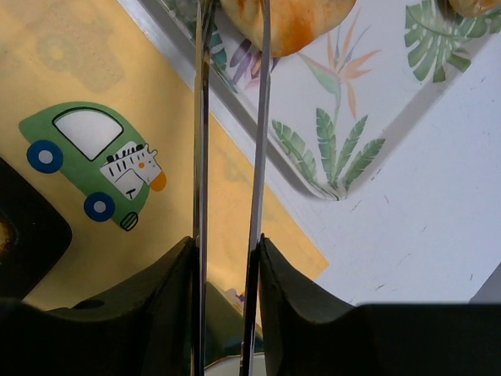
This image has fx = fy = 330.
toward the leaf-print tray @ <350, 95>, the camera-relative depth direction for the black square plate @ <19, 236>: farther
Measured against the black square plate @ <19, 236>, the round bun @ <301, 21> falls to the right in the image.
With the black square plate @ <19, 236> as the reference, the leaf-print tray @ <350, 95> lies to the right in the picture.
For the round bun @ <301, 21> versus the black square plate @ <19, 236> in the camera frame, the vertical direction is up.
